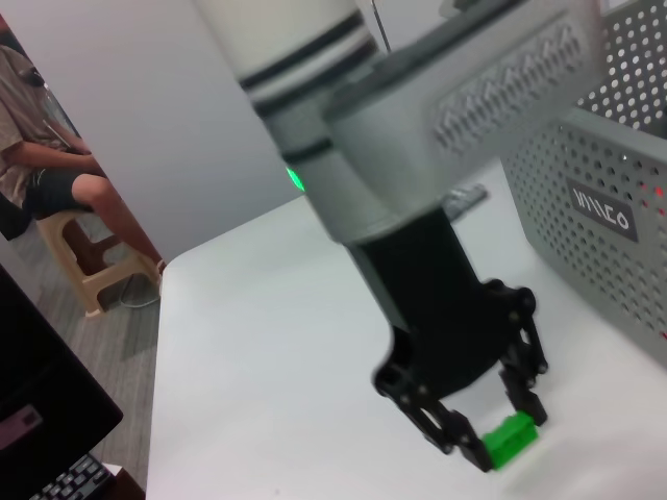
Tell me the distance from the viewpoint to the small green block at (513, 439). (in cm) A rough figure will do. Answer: 32 cm
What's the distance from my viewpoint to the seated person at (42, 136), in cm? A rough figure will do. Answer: 219 cm
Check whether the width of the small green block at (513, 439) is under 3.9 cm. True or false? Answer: true
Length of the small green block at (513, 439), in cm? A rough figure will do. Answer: 3 cm
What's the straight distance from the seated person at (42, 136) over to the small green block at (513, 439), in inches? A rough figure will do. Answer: 88 in
